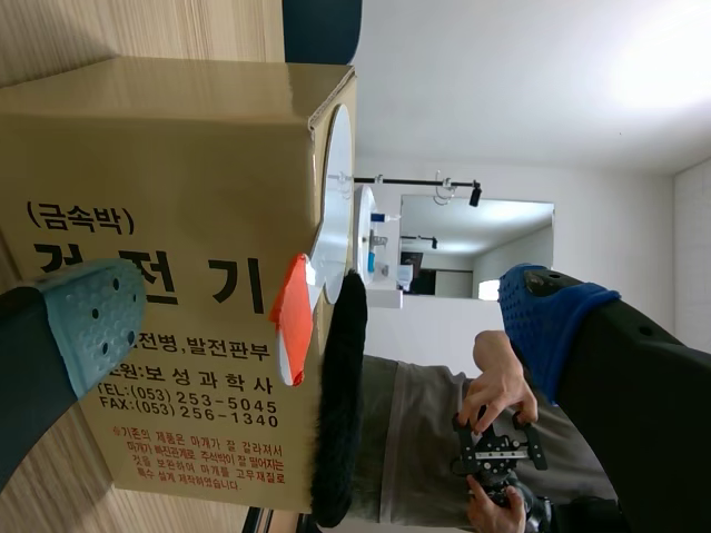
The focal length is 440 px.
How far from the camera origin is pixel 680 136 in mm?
1990

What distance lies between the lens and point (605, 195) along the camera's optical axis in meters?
2.458

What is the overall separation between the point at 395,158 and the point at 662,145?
54.30 inches

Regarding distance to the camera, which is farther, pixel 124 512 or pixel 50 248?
pixel 124 512

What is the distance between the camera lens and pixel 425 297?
2.573 meters

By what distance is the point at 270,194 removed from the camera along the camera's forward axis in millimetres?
118

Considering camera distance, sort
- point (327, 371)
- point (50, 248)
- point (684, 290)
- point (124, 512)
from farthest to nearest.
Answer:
point (684, 290) > point (124, 512) > point (327, 371) > point (50, 248)

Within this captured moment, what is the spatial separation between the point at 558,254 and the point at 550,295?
2640 millimetres

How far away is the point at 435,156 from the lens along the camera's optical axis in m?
2.516

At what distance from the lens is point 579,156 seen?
2.316 meters

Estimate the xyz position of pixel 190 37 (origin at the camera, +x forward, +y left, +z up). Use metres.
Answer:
(0.263, 0.100, 0.140)

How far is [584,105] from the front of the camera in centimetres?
183.4

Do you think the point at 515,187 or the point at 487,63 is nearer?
the point at 487,63

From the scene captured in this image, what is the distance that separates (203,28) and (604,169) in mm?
2681

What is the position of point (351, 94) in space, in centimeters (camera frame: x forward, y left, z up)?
(17.3, 0.2, 6.9)

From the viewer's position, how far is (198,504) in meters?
0.317

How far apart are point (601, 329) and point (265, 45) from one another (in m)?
0.413

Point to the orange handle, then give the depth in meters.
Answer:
(294, 335), 0.106 meters
